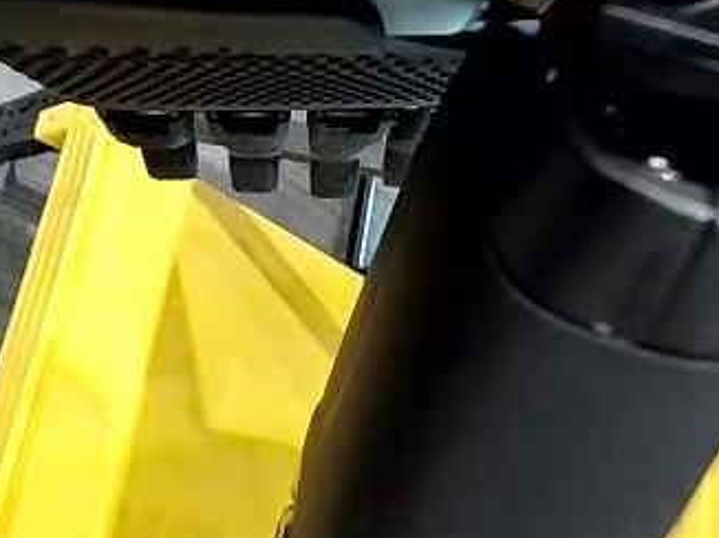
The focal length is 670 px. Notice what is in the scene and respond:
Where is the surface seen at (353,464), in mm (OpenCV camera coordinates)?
(-1, 25, 86)

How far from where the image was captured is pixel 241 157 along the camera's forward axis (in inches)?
7.03

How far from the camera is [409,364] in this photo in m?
0.08

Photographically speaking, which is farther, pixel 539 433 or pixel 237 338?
pixel 237 338

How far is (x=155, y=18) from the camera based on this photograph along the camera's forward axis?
6.3 centimetres

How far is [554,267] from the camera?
0.06 metres

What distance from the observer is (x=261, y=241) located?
0.60m

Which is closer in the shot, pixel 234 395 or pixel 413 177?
pixel 413 177

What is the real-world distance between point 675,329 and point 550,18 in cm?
3.0

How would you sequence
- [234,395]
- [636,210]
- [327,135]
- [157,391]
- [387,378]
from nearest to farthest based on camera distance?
[636,210] → [387,378] → [327,135] → [157,391] → [234,395]

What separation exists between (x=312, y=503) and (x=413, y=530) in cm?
2.0

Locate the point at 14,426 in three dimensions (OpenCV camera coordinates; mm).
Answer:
(-223, 102, 420)

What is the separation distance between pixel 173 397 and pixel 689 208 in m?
0.50

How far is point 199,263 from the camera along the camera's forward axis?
539 millimetres

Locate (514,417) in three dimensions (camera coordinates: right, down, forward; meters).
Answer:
(0.016, 0.015, 0.072)

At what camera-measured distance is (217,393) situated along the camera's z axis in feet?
1.82

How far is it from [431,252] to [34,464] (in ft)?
1.44

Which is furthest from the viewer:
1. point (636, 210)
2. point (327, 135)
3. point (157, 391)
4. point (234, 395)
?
point (234, 395)

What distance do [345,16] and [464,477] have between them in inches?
2.03

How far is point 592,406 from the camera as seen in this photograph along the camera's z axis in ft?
0.23

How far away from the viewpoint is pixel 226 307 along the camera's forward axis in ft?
1.84

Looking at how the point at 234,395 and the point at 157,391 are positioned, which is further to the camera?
the point at 234,395
